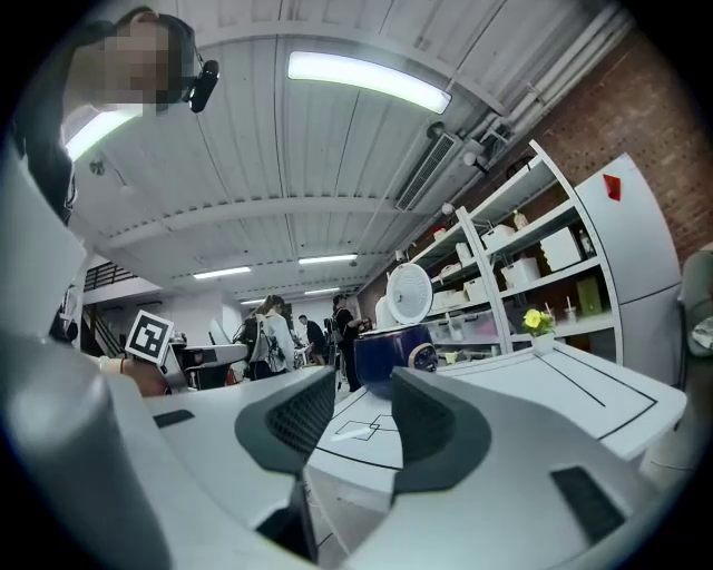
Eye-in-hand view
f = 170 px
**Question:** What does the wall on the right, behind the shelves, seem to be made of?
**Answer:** Reddish-brown brick

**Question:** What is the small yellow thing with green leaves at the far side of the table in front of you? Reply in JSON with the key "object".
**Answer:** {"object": "flower in a small pot"}

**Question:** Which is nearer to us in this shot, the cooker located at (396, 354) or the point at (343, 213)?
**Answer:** the cooker located at (396, 354)

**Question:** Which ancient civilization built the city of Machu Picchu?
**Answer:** Machu Picchu was built by the Inca civilization in the 15th century.

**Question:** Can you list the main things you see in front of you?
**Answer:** I see a dark blue pot-like appliance with its white lid open, a white table with black lines, a small yellow flower, white shelves holding various items, and several people in the background.

